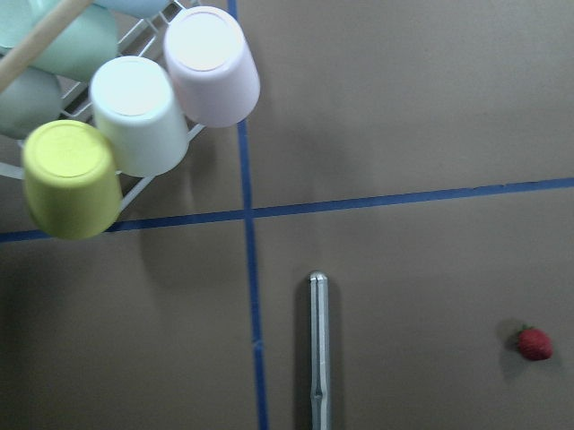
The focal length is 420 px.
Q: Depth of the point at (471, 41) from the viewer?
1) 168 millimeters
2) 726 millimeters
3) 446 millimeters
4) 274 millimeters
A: 3
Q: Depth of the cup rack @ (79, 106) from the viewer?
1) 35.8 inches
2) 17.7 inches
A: 2
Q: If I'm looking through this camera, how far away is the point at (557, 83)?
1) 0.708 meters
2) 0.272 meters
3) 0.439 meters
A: 3
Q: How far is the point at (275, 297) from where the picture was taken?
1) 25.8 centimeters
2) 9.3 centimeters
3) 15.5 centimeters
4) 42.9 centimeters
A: 4
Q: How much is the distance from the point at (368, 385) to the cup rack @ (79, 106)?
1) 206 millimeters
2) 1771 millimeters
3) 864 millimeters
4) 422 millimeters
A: 4
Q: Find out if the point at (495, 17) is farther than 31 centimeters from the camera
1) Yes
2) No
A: 1
